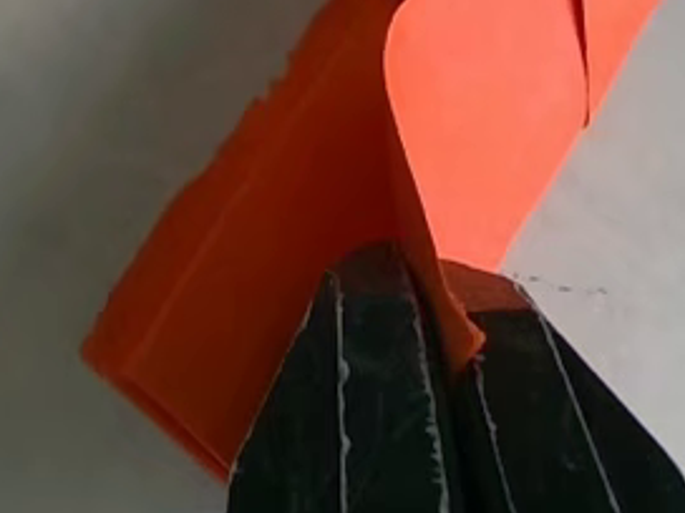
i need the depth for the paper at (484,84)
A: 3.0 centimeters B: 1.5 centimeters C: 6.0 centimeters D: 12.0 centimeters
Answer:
D
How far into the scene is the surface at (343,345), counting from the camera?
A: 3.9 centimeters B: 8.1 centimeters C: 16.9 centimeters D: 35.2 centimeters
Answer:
B
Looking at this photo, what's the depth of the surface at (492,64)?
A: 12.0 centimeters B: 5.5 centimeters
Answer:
A
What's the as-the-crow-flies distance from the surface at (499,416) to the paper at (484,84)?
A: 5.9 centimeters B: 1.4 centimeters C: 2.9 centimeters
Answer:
A
